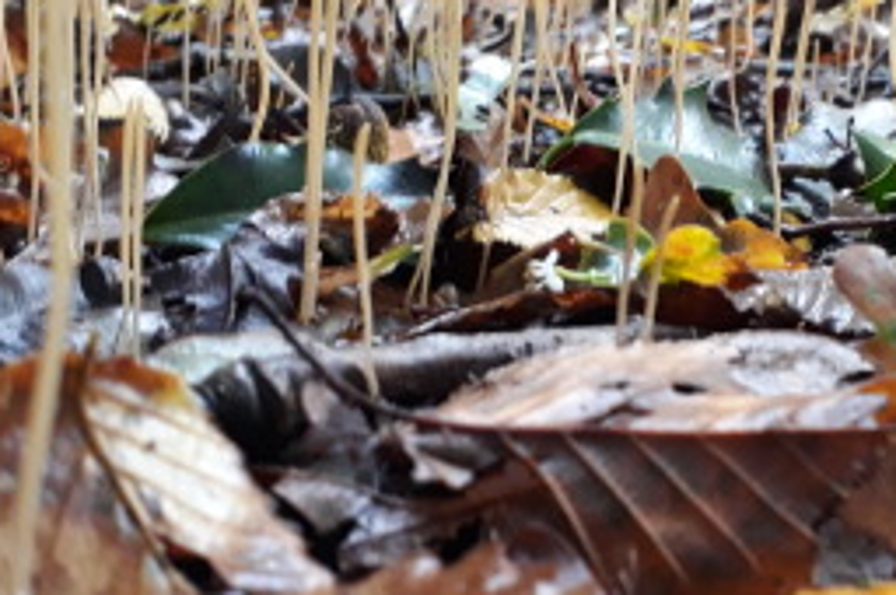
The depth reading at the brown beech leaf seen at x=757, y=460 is 19.5 centimetres.
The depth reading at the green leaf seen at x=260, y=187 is 29.8 centimetres.
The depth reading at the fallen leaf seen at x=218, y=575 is 18.7 centimetres.
